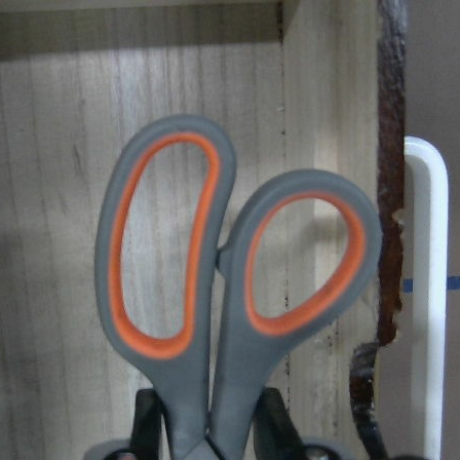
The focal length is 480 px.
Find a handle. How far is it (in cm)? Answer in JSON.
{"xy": [173, 361], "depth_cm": 13.8}
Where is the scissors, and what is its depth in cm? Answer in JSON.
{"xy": [255, 341], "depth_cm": 13.6}
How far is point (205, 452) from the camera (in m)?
0.146
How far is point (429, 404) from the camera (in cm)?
19.4
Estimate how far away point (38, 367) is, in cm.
22.4
